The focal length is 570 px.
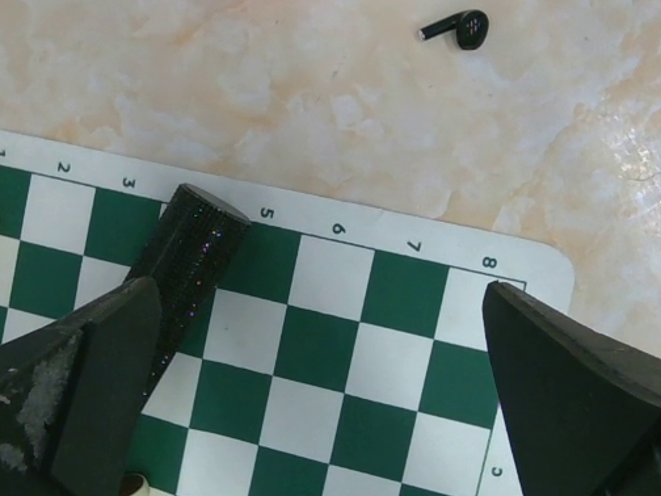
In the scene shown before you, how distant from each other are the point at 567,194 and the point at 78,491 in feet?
0.794

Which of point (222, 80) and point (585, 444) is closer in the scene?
point (585, 444)

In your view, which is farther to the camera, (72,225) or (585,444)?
(72,225)

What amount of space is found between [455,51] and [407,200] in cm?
7.6

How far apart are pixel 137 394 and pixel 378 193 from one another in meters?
0.173

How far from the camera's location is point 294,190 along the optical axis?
284mm

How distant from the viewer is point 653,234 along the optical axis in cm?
27.0

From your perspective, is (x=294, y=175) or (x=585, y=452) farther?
(x=294, y=175)

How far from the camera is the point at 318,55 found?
0.914ft

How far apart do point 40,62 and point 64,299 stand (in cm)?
12.7

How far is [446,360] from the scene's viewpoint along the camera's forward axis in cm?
28.1

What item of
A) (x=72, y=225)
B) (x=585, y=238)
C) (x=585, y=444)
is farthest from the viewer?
(x=72, y=225)

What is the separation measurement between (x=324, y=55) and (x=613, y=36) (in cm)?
13.7

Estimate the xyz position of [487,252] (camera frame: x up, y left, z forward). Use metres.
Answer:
(-0.002, -0.076, 0.276)

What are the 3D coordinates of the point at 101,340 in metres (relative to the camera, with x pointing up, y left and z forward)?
(-0.018, 0.046, 0.112)

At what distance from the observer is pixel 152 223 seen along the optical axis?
0.290 metres

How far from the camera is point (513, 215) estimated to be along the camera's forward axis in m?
0.275

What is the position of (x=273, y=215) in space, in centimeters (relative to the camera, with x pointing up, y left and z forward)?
(1.6, 2.9, 28.4)

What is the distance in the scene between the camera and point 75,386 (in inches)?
3.98

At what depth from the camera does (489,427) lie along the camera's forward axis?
28.1cm

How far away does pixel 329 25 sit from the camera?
0.909ft

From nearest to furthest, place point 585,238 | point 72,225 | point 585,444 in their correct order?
1. point 585,444
2. point 585,238
3. point 72,225

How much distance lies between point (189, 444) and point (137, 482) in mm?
32
